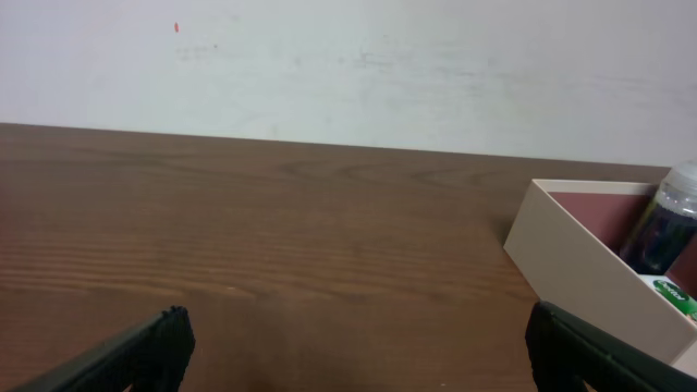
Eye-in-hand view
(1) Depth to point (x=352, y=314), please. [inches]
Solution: 12.1 in
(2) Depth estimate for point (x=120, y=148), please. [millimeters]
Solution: 521 mm
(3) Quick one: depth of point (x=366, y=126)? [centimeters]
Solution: 60.3 cm
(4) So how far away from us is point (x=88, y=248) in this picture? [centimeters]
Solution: 34.0 cm
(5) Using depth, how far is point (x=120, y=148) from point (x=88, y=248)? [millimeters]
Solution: 235 mm
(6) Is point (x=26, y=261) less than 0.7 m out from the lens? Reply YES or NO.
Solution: YES
